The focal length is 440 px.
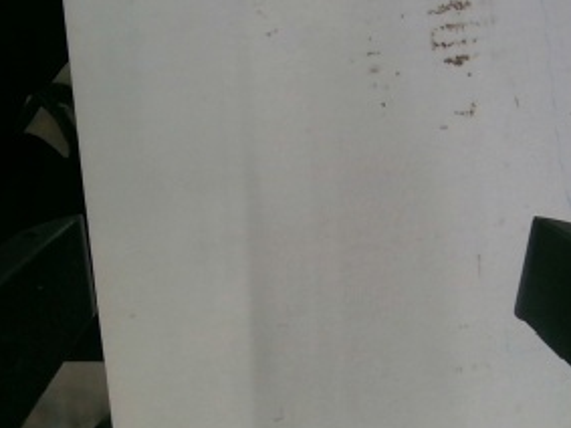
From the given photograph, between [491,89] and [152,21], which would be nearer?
[152,21]

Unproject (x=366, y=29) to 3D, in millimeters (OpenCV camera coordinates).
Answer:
(50, -114, 272)

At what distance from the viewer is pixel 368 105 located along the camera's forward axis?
27.3 cm

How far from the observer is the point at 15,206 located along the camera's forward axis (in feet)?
1.164

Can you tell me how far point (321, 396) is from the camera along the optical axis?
273mm

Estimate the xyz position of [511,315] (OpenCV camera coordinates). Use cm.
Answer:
(14.4, 6.5, 28.8)

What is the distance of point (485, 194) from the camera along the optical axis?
0.284 m

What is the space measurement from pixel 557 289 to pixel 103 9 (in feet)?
0.877

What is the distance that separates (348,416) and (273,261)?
4.24 inches

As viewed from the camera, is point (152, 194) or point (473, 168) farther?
point (473, 168)

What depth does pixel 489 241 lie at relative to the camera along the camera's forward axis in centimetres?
28.5

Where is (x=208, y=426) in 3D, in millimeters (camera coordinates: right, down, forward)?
(-47, 130, 265)

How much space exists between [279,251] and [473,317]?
131 mm

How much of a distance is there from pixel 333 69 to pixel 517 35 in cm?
12.2

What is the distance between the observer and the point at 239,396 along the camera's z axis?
26.7 cm

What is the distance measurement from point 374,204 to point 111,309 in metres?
0.171

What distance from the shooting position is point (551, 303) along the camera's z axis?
0.297 feet

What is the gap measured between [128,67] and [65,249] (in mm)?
204

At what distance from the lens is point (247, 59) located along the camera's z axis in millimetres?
263

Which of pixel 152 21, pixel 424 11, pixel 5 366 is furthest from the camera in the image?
pixel 424 11

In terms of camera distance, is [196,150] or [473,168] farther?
[473,168]

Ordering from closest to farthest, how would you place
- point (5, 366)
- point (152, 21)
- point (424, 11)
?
point (5, 366) → point (152, 21) → point (424, 11)

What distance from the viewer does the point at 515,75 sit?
0.285 m
